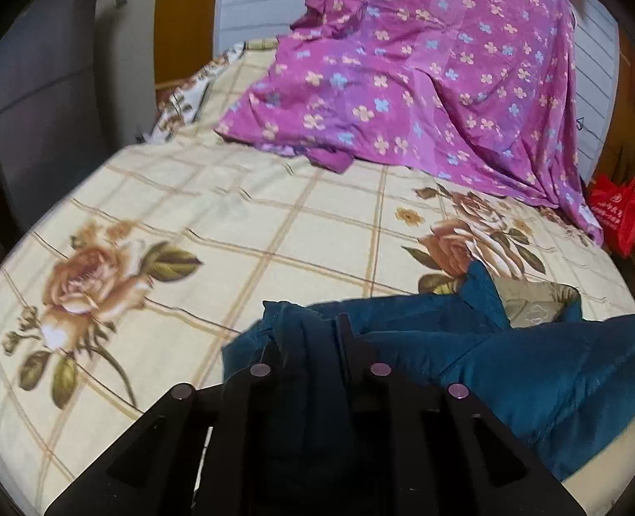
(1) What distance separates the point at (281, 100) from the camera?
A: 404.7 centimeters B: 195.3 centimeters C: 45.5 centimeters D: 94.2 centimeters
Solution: C
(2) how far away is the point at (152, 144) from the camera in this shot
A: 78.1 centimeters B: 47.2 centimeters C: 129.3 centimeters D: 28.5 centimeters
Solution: B
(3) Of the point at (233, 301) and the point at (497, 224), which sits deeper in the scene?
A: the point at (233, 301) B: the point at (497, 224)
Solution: B
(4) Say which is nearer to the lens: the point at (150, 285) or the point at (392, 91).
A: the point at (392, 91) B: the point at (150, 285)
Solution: B
